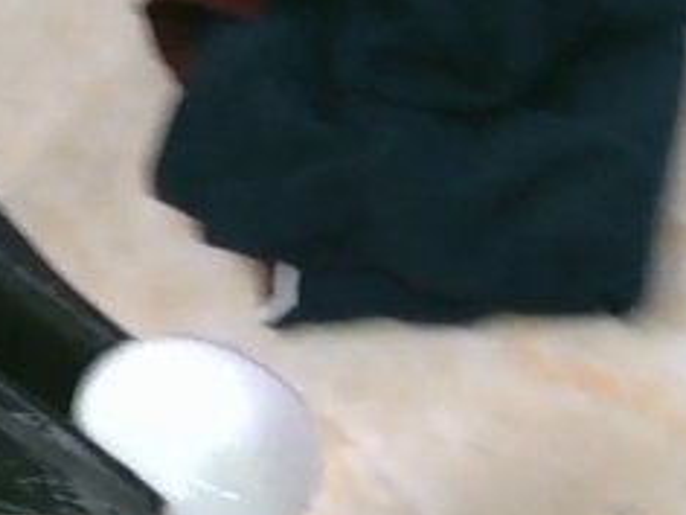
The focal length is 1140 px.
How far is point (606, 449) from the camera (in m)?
0.341
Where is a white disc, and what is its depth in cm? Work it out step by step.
Pixel: (184, 411)
Endpoints: (151, 485), (266, 369)
Apparent span = sqrt((266 - 151)**2 + (485 - 369)**2) = 163 px
Physical span ~ 3.1 cm
Distance = focal length * physical span / apparent span = 1140 * 3.1 / 163 = 21.7 cm
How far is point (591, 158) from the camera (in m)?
0.337
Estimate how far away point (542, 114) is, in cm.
35.1
